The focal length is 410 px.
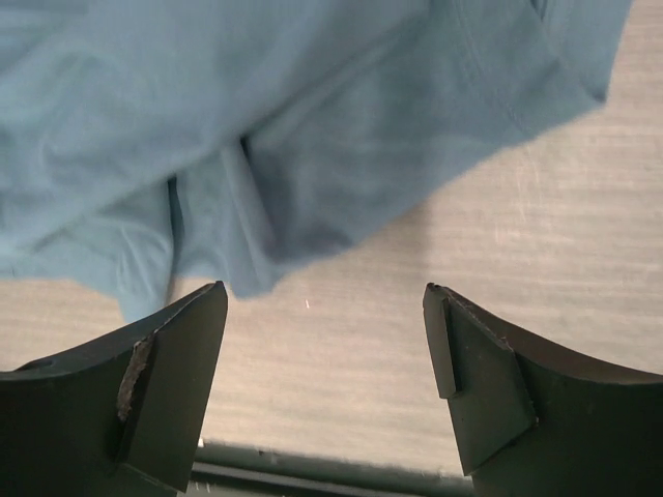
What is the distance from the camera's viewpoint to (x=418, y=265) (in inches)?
7.75

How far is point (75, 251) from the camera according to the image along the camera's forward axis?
0.712ft

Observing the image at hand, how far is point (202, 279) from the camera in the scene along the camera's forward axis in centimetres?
21.7

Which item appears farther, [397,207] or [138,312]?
[138,312]

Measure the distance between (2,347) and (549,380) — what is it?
0.318 metres

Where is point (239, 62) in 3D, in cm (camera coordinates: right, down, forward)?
(-4.1, -8.1, 17.6)

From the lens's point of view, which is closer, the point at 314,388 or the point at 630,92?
the point at 630,92

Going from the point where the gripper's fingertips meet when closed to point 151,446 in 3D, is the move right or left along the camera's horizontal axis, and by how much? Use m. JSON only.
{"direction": "left", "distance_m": 0.038}

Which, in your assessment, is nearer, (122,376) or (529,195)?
(122,376)

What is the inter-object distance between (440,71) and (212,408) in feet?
0.738

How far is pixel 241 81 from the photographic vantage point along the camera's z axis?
0.178 m

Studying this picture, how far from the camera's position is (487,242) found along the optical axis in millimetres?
188

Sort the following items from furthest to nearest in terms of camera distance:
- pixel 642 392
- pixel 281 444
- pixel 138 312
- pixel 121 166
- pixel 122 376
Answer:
pixel 281 444 → pixel 138 312 → pixel 121 166 → pixel 122 376 → pixel 642 392

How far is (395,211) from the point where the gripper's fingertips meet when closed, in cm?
6.2

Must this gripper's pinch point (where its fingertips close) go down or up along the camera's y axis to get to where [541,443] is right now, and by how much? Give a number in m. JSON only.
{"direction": "down", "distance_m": 0.017}

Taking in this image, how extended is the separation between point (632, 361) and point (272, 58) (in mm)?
222

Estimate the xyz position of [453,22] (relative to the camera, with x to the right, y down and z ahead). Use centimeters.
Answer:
(4.8, -9.0, 16.0)

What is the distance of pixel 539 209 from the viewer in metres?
0.179

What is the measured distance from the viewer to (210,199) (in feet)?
0.637

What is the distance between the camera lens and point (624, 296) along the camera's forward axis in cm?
18.7

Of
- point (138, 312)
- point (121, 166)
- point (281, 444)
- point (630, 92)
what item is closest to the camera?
point (630, 92)

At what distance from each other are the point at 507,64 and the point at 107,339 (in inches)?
6.65

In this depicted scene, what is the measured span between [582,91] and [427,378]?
0.153m

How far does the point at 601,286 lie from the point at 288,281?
15.0cm

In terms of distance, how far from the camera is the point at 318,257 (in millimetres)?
201

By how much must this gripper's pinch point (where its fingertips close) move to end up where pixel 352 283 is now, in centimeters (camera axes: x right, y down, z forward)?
(1.3, 0.0, 5.6)

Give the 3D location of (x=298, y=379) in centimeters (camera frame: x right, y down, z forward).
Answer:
(-2.0, 7.5, 23.2)
